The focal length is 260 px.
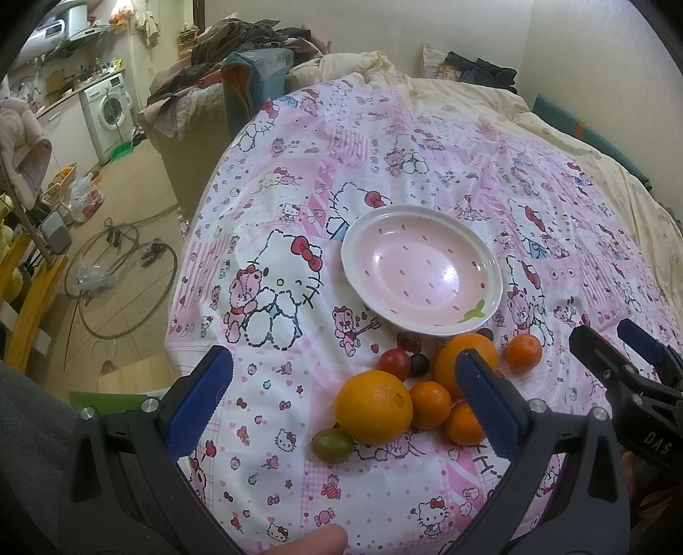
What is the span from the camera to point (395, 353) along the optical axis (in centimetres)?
22.4

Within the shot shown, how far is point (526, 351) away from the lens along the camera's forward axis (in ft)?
0.706

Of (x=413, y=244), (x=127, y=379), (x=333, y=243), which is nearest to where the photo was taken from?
(x=333, y=243)

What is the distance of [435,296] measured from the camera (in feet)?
0.960

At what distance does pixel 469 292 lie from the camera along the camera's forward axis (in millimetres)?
294

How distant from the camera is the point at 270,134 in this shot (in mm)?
420

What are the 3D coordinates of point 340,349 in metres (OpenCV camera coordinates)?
(-0.003, 0.068, 0.231)

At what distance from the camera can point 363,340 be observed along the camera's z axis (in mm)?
247

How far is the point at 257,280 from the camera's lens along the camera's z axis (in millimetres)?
258

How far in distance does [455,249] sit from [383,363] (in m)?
0.200

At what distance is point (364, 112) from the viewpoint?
57.4 centimetres

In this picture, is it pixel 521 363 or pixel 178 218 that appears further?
pixel 178 218

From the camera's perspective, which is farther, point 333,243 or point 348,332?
point 333,243

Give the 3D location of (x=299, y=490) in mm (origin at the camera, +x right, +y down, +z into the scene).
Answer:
(-33, 163, 146)

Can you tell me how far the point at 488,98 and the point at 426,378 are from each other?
139.7 centimetres

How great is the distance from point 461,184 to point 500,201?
81 millimetres

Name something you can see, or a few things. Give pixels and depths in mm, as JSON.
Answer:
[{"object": "dark fruit", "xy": [419, 364], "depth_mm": 229}, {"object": "cloth", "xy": [299, 205], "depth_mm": 333}]

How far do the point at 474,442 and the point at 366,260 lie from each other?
228 mm
